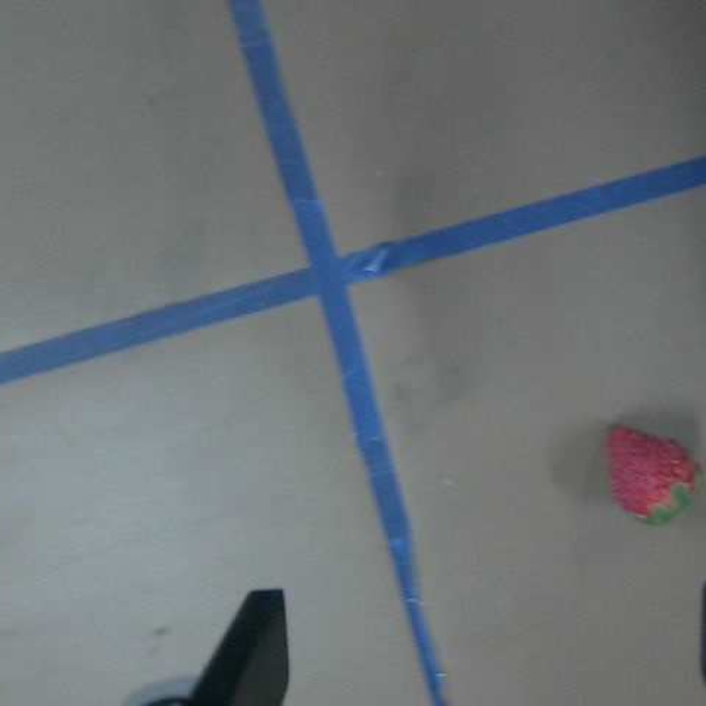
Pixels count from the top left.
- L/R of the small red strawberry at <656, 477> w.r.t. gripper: right
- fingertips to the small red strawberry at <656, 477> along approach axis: 76 millimeters
